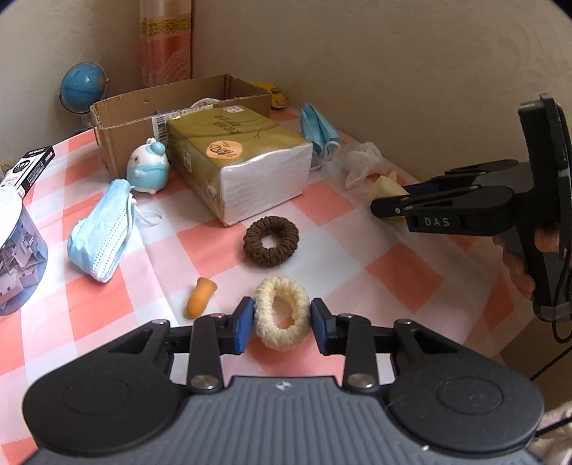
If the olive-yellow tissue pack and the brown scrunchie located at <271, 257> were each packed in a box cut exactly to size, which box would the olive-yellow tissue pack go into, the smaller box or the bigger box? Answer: The bigger box.
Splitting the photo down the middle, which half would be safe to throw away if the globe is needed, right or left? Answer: Right.
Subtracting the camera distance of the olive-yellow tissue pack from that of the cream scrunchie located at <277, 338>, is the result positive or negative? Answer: Negative.
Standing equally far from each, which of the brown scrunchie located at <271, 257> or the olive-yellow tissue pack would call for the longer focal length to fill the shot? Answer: The brown scrunchie.
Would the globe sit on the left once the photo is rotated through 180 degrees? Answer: No.
